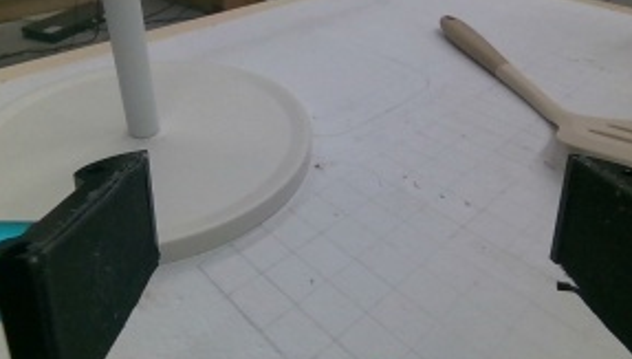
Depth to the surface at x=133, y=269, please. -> 8.6 cm
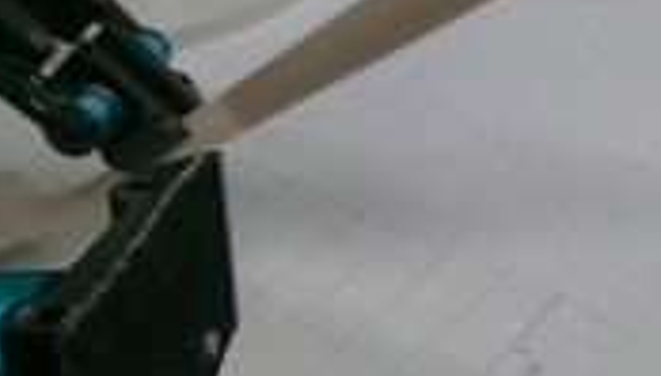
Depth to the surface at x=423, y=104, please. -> 33.5 cm
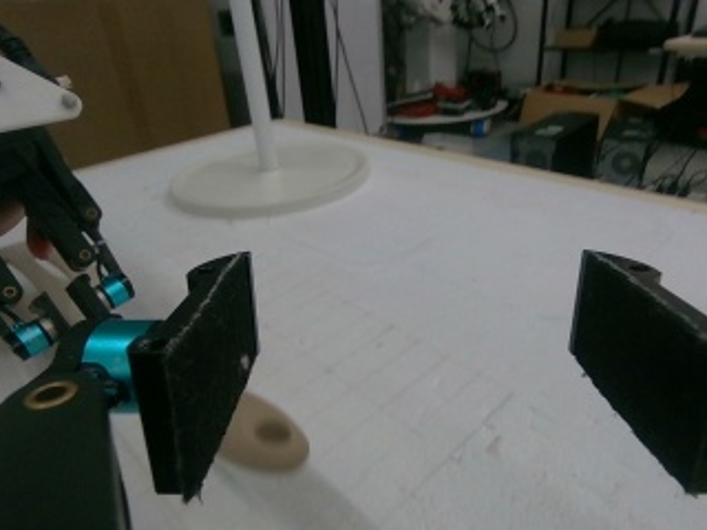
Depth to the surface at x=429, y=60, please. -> 307.4 cm
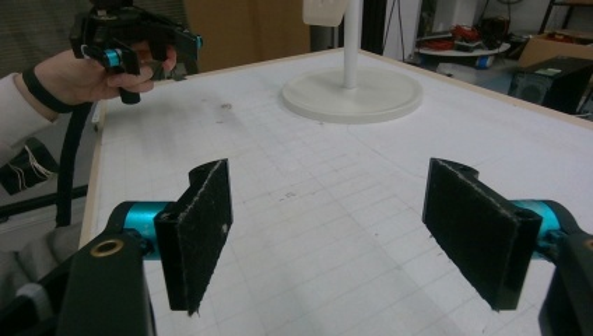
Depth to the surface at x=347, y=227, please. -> 23.5 cm
